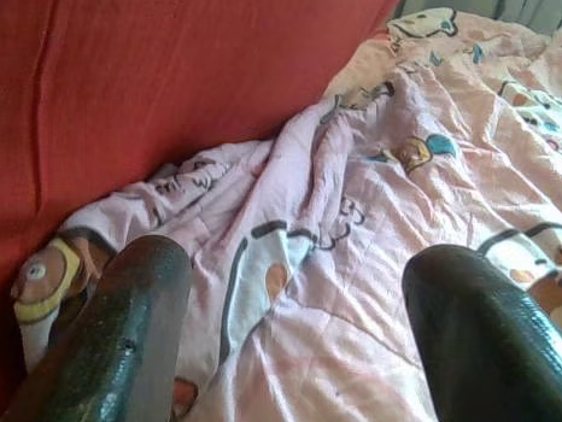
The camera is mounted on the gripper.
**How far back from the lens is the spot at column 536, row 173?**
Roughly 71.2 cm.

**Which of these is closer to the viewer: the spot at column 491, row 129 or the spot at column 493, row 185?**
The spot at column 493, row 185.

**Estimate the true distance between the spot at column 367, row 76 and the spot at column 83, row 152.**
Roughly 73.1 cm.

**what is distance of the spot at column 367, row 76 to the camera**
Roughly 94.7 cm.

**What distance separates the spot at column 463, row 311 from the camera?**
Roughly 7.9 cm.

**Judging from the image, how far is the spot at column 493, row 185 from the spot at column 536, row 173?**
Roughly 9.0 cm.

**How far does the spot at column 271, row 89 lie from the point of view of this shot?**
Roughly 54.1 cm.

